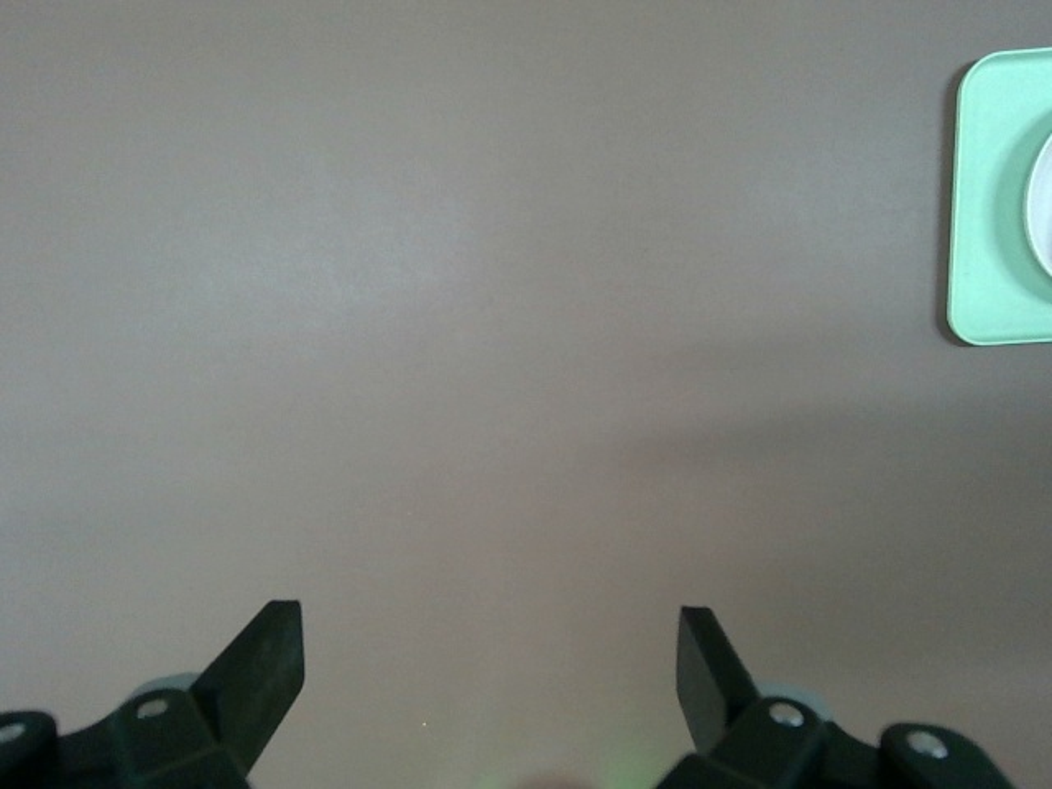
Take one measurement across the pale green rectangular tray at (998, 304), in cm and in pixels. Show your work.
Physical size ≈ 26.6 cm
Edge pixels: (999, 53), (999, 344)
Apparent size = 344 − 53 = 291 px
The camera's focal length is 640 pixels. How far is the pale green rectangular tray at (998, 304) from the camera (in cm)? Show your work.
Distance = focal length × physical size ÷ apparent size = 640 × 26.6 ÷ 291 = 58.5 cm
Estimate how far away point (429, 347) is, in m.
0.636
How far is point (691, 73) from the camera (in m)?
0.591
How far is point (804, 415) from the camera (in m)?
0.637
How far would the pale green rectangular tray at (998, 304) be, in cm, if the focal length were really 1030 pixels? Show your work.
Distance = focal length × physical size ÷ apparent size = 1030 × 26.6 ÷ 291 = 94.2 cm
